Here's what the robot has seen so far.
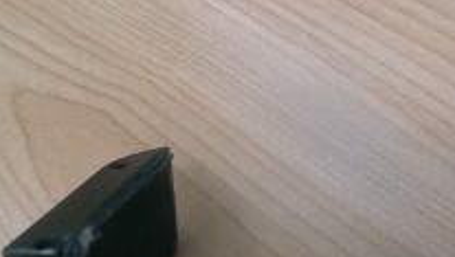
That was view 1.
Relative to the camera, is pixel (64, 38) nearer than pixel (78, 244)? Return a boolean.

false

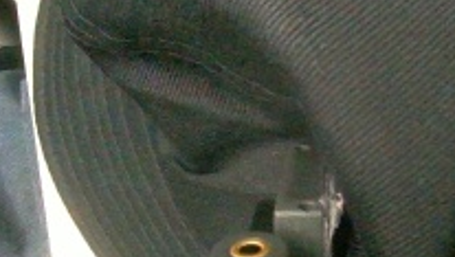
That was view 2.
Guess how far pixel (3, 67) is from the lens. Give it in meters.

Looks like 0.536 metres.

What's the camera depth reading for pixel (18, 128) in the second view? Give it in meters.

0.437 metres.

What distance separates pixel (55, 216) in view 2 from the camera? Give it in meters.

Estimated at 0.397 metres.

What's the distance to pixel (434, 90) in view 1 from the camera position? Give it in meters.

Estimated at 0.115 metres.

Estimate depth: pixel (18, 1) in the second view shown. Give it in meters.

Depth: 0.437 metres.

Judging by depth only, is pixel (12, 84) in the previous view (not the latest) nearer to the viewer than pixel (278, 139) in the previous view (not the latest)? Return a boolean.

false

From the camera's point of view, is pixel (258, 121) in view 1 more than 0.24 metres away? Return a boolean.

false

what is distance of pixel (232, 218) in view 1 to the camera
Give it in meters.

Approximately 0.108 metres.

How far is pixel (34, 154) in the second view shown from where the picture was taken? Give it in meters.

I'd say 0.426 metres.

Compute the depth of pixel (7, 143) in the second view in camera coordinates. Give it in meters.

Maybe 0.435 metres.

